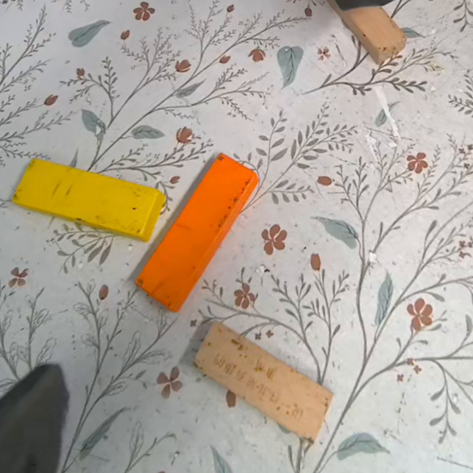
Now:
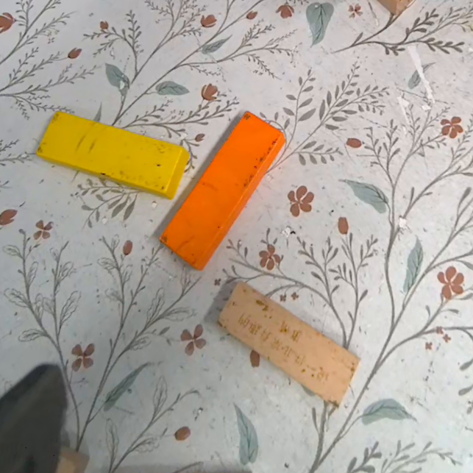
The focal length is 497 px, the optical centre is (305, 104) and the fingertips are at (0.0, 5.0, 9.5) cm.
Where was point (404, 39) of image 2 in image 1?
[370, 79]
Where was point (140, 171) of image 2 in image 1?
[116, 214]
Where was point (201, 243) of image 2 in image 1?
[177, 285]
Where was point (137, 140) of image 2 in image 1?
[114, 184]
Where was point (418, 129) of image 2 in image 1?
[386, 166]
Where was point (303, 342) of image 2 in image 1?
[278, 380]
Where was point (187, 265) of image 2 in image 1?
[163, 307]
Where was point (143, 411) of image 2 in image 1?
[119, 458]
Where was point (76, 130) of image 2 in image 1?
[53, 176]
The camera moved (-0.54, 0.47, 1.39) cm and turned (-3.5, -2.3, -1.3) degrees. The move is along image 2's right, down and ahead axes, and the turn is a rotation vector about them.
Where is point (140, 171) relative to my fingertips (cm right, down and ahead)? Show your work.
Match in image 1: (116, 214)
Lens distortion: small
Without the rotation = (116, 214) rotated by (3.5, 2.3, 1.3) degrees = (138, 177)
Parallax in y = 177 − 171 = 6 px, too small to triangulate
Depth by eye ≈ 29.6 cm
Right of the camera ≈ -9.9 cm
Down from the camera ≈ 3.7 cm
Offset = (right, down, depth) − fingertips = (-9.9, 3.7, 29.6) − (0.0, 5.0, 9.5) = (-9.9, -1.3, 20.1) cm
Would closing now pinch that exact spot? no
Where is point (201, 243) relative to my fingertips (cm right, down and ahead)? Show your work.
Match in image 1: (177, 285)
Lens distortion: small
Without the rotation = (177, 285) rotated by (3.5, 2.3, 1.3) degrees = (197, 247)
Parallax in x = 197 − 201 = -4 px, too small to triangulate
Depth by eye ≈ 27.8 cm
Right of the camera ≈ -5.8 cm
Down from the camera ≈ 7.3 cm
Offset = (right, down, depth) − fingertips = (-5.8, 7.3, 27.8) − (0.0, 5.0, 9.5) = (-5.8, 2.3, 18.3) cm
Would closing now pinch that exact spot? no
